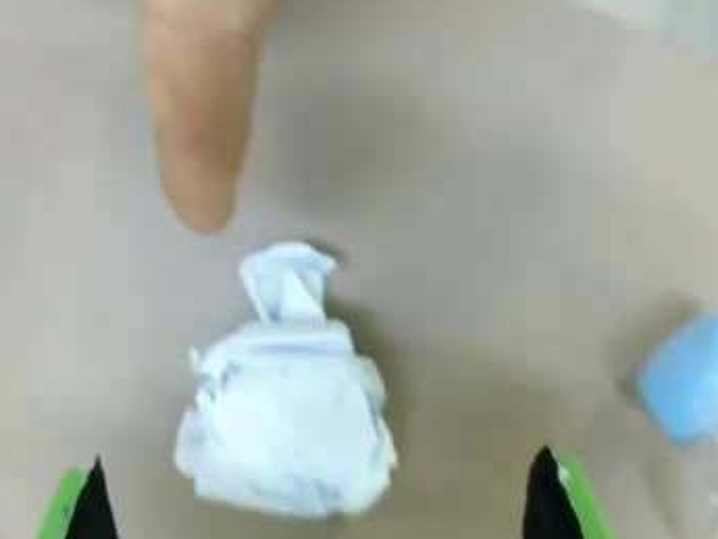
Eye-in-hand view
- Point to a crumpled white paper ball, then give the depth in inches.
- x=286, y=431, 6.5 in
